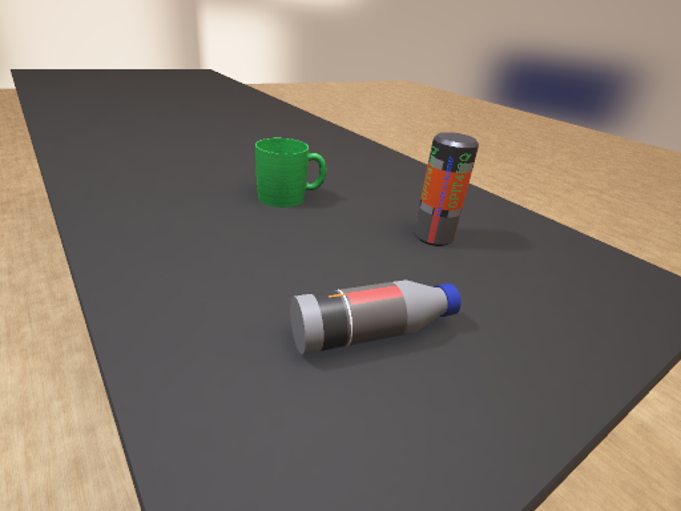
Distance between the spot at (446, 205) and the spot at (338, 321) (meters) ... 0.24
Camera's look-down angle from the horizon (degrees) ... 31
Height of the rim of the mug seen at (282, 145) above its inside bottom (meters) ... 0.07
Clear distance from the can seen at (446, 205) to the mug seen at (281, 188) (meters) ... 0.15
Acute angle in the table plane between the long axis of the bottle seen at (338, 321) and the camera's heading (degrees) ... 67
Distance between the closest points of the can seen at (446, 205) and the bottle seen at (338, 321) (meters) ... 0.13
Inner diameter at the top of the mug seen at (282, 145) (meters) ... 0.07
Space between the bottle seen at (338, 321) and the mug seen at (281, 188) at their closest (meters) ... 0.25
